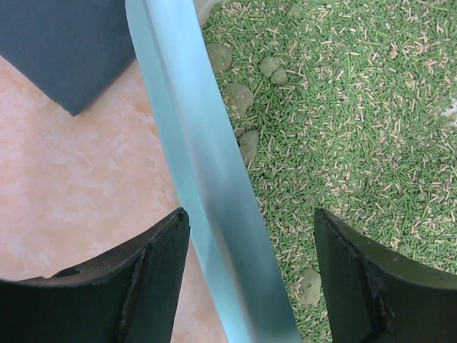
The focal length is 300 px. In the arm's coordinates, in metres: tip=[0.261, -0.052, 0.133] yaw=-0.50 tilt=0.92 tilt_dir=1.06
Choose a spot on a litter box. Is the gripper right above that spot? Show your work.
Litter box: pixel (208, 185)
Where the gripper would land: (252, 216)
Gap right in the image ~ -0.017 m
Gap up in the image ~ 0.014 m
Image right, in the arm's axes = (cos(yaw), sin(yaw)) = (cos(-0.50), sin(-0.50)) = (0.878, -0.479)
Image up, in the arm's axes = (-sin(yaw), cos(yaw)) = (0.479, 0.878)
Move = gap right * image right + gap up * image up = -0.017 * (0.878, -0.479) + 0.014 * (0.479, 0.878) = (-0.008, 0.020) m
New position = tip + move = (0.261, -0.052) + (-0.008, 0.020) = (0.253, -0.032) m
Length of the move = sqrt((-0.008)**2 + 0.020**2) = 0.022 m
Lined up (within 0.02 m)? 0.022 >= 0.02, so no
